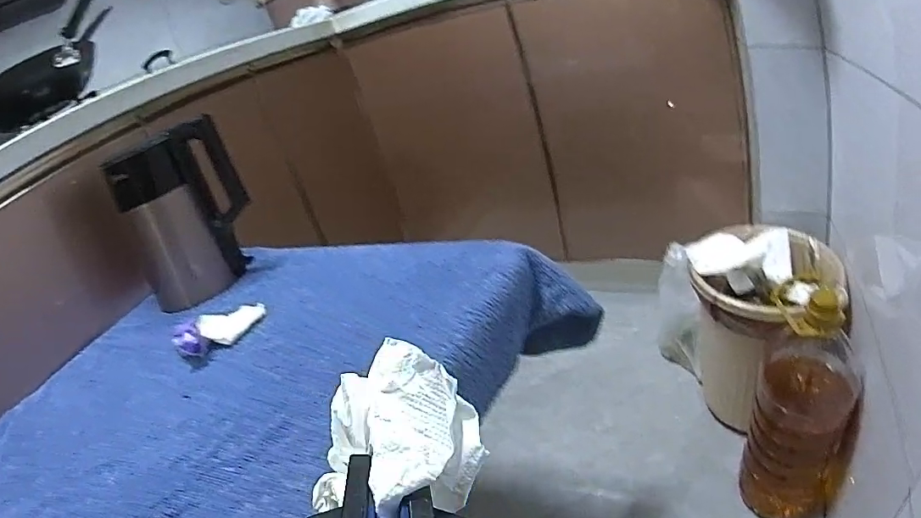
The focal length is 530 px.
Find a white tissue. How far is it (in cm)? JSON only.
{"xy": [400, 412], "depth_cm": 12.8}
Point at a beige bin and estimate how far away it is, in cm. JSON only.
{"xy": [735, 331], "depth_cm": 63.3}
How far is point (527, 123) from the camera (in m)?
1.045
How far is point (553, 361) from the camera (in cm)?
106.1
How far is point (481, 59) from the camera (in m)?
1.003
